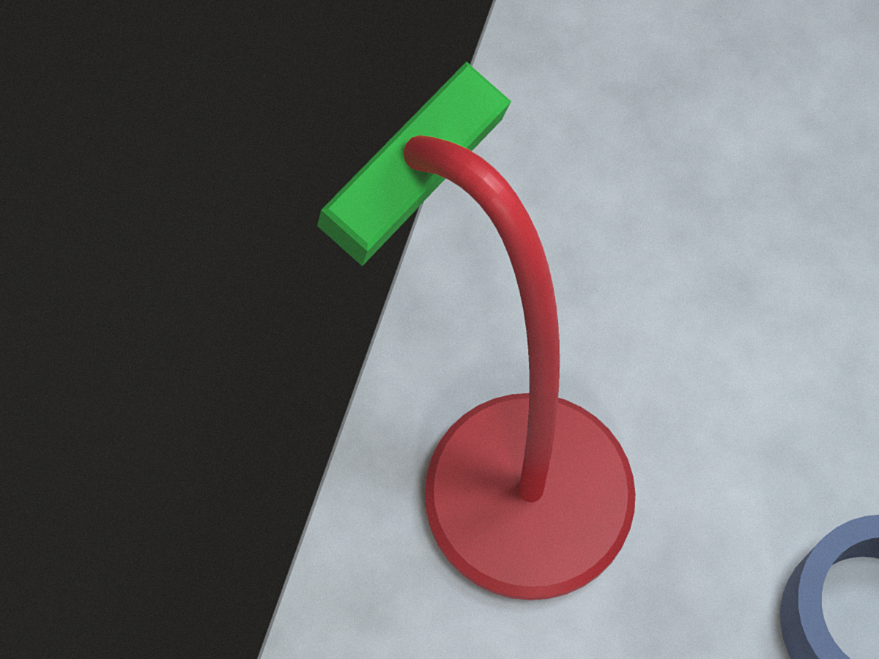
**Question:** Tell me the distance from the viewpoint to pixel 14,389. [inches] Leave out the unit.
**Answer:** 74.7

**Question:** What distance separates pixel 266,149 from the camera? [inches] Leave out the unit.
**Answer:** 79.1

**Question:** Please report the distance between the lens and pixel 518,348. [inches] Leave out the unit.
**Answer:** 39.4

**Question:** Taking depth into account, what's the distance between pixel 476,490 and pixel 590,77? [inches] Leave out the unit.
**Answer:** 11.4

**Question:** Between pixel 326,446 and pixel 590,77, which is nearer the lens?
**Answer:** pixel 590,77

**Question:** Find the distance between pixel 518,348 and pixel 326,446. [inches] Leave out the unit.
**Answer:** 35.5

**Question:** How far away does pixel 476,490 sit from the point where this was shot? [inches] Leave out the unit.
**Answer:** 37.5

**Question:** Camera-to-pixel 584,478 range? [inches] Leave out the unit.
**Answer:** 37.6

